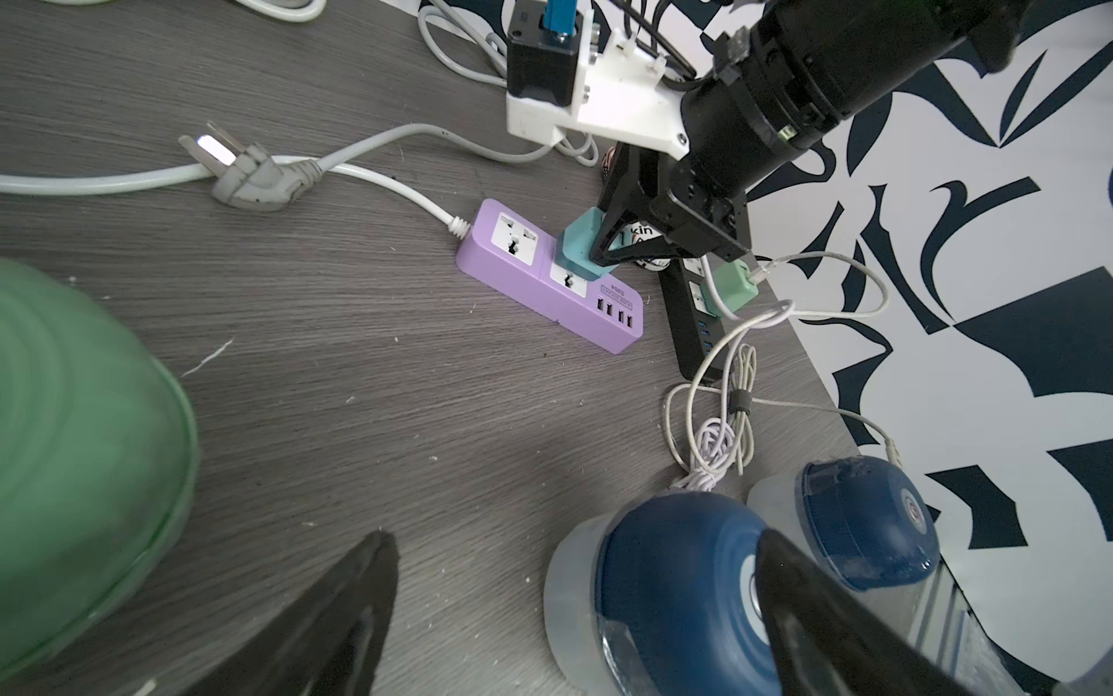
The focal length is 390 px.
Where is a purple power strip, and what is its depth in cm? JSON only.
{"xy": [504, 254], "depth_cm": 27.6}
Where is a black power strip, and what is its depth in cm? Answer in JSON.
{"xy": [697, 327], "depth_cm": 38.8}
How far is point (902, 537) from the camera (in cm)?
26.9
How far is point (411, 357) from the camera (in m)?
0.237
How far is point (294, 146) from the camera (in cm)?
25.2
